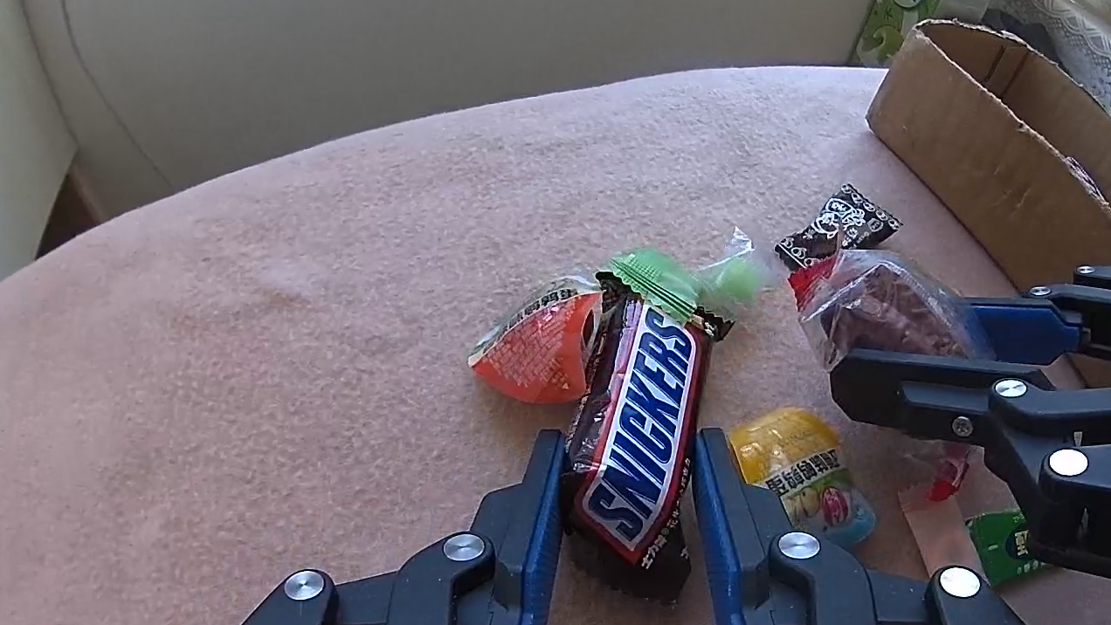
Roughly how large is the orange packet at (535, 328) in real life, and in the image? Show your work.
Physical size ≈ 3.0 cm
Edges: (521, 401), (544, 286)
Size in pixels = √((544 - 521)² + (401 - 286)²) = 117 px
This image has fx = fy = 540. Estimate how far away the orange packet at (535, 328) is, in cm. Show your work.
Depth = focal length × physical size / size in pixels = 540 × 3.0 / 117 = 13.8 cm
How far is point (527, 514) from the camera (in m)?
0.087
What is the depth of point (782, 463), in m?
0.121
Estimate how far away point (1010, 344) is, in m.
0.124
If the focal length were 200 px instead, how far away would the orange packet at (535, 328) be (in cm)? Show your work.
Depth = focal length × physical size / size in pixels = 200 × 3.0 / 117 = 5.1 cm
